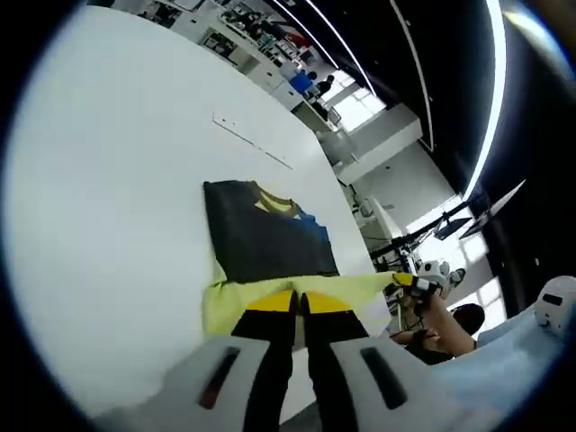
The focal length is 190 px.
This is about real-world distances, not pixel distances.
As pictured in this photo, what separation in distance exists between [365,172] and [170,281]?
16.034 feet

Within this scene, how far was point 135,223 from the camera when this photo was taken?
15.5cm

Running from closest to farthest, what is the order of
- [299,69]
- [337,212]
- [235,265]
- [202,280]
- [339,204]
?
[202,280], [235,265], [337,212], [339,204], [299,69]

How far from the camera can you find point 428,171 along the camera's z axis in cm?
407.2

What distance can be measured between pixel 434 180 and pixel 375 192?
1.705 m

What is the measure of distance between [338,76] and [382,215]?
592.7 cm

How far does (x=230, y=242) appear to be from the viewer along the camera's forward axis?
249 mm

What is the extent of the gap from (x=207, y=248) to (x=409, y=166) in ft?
17.645

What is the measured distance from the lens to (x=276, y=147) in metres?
0.577

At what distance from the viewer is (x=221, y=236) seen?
245 millimetres

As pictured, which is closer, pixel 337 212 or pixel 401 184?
pixel 337 212

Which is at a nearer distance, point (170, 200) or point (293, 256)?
point (170, 200)

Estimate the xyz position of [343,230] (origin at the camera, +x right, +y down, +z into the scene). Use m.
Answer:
(0.166, 0.071, 0.672)

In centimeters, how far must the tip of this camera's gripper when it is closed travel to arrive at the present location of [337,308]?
4.1

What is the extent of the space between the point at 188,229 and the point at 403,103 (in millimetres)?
5222

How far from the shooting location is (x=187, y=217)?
0.728 ft

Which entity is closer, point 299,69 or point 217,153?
point 217,153

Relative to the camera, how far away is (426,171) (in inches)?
161.84

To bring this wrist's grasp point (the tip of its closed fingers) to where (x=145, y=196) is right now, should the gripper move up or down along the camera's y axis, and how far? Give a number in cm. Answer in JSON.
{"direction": "up", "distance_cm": 6.8}

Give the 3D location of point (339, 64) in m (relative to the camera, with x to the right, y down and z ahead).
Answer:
(1.494, -5.173, 5.087)

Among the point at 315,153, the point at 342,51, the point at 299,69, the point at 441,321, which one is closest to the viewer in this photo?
the point at 441,321

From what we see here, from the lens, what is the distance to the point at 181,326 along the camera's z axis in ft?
0.467

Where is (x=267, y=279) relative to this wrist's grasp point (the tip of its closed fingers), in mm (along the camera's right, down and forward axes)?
(-42, 52, 145)

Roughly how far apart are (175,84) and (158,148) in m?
0.248

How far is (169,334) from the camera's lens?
4.97 inches

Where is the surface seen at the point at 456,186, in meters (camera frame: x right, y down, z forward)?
(4.049, -0.622, 3.524)

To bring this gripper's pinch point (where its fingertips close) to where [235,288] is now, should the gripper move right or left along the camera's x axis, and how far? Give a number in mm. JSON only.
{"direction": "left", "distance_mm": 74}
